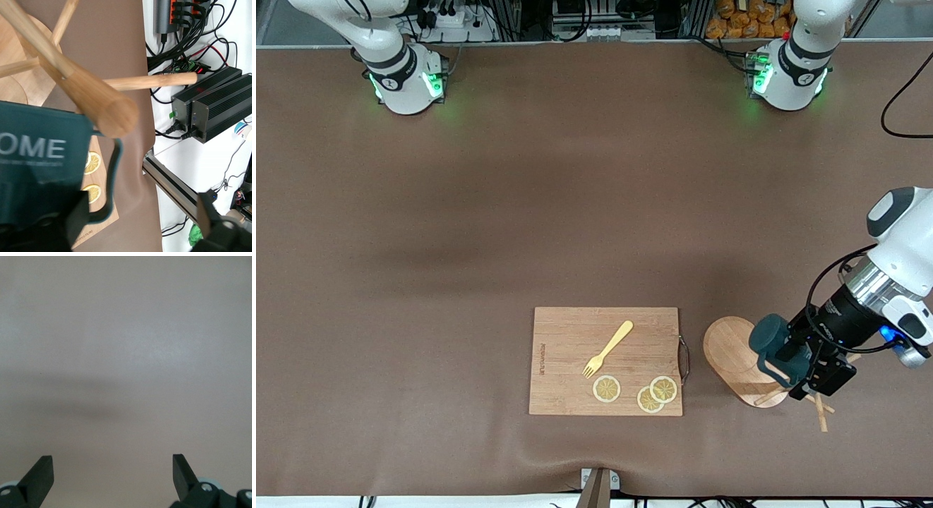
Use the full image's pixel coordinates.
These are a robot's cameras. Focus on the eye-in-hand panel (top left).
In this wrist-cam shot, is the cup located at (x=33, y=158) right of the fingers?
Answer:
No
